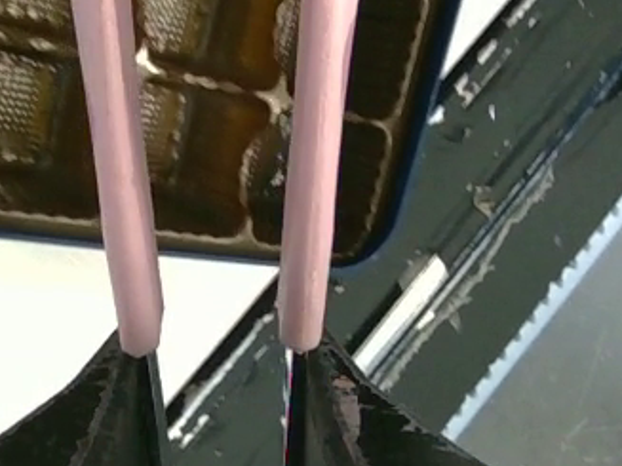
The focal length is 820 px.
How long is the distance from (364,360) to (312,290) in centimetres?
23.9

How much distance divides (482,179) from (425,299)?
0.183 feet

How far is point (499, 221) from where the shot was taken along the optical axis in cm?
36.1

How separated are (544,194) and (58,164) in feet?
0.721

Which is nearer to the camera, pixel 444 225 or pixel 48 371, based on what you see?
pixel 48 371

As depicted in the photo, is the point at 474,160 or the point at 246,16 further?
the point at 474,160

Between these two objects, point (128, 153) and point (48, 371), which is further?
point (48, 371)

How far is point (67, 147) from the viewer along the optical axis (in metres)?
0.246

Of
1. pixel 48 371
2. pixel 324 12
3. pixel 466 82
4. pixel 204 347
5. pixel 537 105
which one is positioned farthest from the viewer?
pixel 537 105

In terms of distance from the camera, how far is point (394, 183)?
0.857ft

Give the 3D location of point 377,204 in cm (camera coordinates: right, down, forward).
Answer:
(2.0, -0.9, 26.2)

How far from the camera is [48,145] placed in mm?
244

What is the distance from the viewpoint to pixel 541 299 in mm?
390

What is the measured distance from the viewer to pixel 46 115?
24.2 centimetres

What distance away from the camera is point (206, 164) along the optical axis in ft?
0.839

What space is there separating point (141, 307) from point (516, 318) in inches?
11.60

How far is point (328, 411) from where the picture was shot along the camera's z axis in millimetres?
97

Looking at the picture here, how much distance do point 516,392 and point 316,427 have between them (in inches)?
12.78

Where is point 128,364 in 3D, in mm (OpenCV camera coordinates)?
(-25, 18, 112)

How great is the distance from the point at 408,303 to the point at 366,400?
24.9 cm

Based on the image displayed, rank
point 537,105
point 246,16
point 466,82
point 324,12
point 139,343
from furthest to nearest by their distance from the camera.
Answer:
point 537,105 → point 466,82 → point 246,16 → point 139,343 → point 324,12

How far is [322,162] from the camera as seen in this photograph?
0.335 feet

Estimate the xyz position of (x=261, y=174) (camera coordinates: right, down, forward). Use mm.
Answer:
(-16, -18, 247)
